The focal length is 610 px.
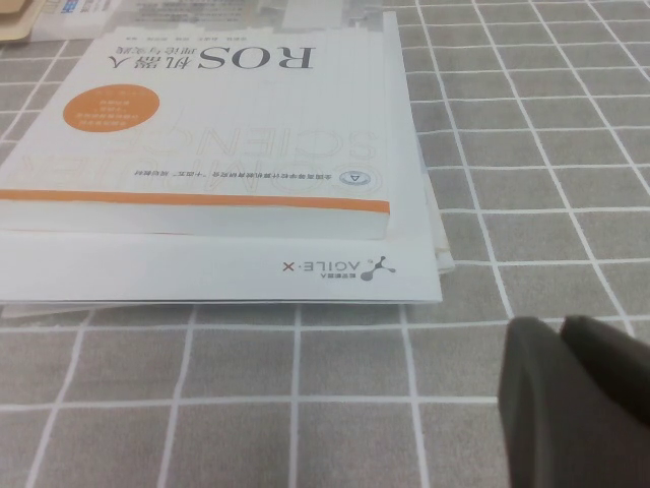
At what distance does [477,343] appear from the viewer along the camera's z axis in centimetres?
24.6

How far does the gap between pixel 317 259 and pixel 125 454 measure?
0.341 feet

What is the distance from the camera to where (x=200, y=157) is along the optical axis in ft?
0.920

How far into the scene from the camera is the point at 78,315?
0.260 m

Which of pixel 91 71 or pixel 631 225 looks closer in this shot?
pixel 631 225

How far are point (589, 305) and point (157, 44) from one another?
0.890ft

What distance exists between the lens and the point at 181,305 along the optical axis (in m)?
0.261

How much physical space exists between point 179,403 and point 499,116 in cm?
24.7

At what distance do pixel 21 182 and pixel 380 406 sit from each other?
0.180 meters

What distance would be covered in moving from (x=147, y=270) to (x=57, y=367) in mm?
51

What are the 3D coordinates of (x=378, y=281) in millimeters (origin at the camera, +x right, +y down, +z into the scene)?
(25, 12, 249)

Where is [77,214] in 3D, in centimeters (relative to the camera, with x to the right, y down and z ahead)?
(-10.2, -1.6, 26.3)

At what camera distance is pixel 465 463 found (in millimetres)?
210

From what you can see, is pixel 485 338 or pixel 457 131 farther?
pixel 457 131

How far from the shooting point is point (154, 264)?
257mm

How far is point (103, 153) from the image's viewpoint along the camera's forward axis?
0.931 feet

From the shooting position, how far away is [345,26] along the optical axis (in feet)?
1.228

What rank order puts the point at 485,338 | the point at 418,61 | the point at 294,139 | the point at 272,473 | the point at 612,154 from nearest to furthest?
the point at 272,473
the point at 485,338
the point at 294,139
the point at 612,154
the point at 418,61

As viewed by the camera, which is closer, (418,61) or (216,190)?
(216,190)

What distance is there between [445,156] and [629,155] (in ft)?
0.324

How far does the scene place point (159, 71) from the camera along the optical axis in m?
0.337

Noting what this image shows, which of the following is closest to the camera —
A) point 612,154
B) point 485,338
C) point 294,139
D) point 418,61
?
point 485,338

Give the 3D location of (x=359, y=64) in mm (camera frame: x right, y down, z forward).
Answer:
(23, -104, 343)
